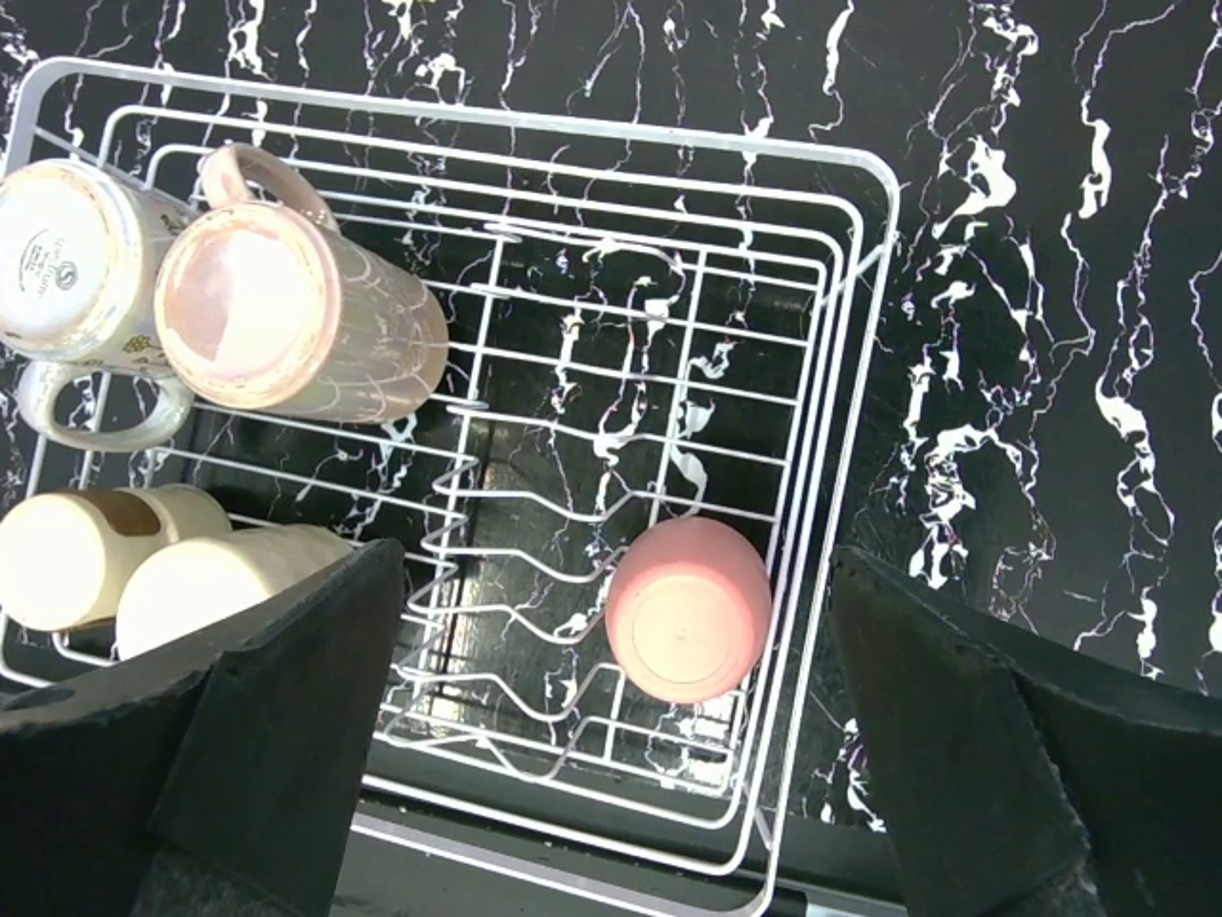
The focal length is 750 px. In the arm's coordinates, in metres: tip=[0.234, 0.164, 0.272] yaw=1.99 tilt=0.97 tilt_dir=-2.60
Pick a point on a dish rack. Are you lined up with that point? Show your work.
Dish rack: at (663, 333)
Where the gripper would land if lowered straight down: (676, 548)
Error right in the picture ~ -0.017 m
Error up in the picture ~ 0.115 m
Picture right, in the arm's axes = (cos(yaw), sin(yaw)) = (cos(1.99), sin(1.99)) = (-0.407, 0.913)
Picture up, in the arm's axes = (-sin(yaw), cos(yaw)) = (-0.913, -0.407)
Move = error right * picture right + error up * picture up = -0.017 * (-0.407, 0.913) + 0.115 * (-0.913, -0.407) = (-0.098, -0.062) m
New position = tip + move = (0.234, 0.164) + (-0.098, -0.062) = (0.136, 0.102) m
Distance to move = sqrt((-0.098)**2 + (-0.062)**2) = 0.116 m
Lined up (within 0.02 m)? 0.116 >= 0.02, so no
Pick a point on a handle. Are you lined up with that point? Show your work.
Handle: at (44, 381)
Where the gripper would land if lowered straight down: (676, 548)
Error right in the picture ~ -0.283 m
Error up in the picture ~ 0.075 m
Picture right, in the arm's axes = (cos(yaw), sin(yaw)) = (cos(1.99), sin(1.99)) = (-0.407, 0.913)
Picture up, in the arm's axes = (-sin(yaw), cos(yaw)) = (-0.913, -0.407)
Move = error right * picture right + error up * picture up = -0.283 * (-0.407, 0.913) + 0.075 * (-0.913, -0.407) = (0.047, -0.289) m
New position = tip + move = (0.234, 0.164) + (0.047, -0.289) = (0.281, -0.125) m
Distance to move = sqrt(0.047**2 + (-0.289)**2) = 0.293 m
Lined up (within 0.02 m)? 0.293 >= 0.02, so no
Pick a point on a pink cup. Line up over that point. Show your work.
Pink cup: at (690, 602)
Where the gripper would land if lowered straight down: (676, 548)
Error right in the picture ~ 0.005 m
Error up in the picture ~ -0.020 m
Picture right, in the arm's axes = (cos(yaw), sin(yaw)) = (cos(1.99), sin(1.99)) = (-0.407, 0.913)
Picture up, in the arm's axes = (-sin(yaw), cos(yaw)) = (-0.913, -0.407)
Move = error right * picture right + error up * picture up = 0.005 * (-0.407, 0.913) + (-0.020) * (-0.913, -0.407) = (0.016, 0.013) m
New position = tip + move = (0.234, 0.164) + (0.016, 0.013) = (0.250, 0.177) m
Distance to move = sqrt(0.016**2 + 0.013**2) = 0.021 m
Lined up to begin with (within 0.02 m)? 0.021 >= 0.02, so no
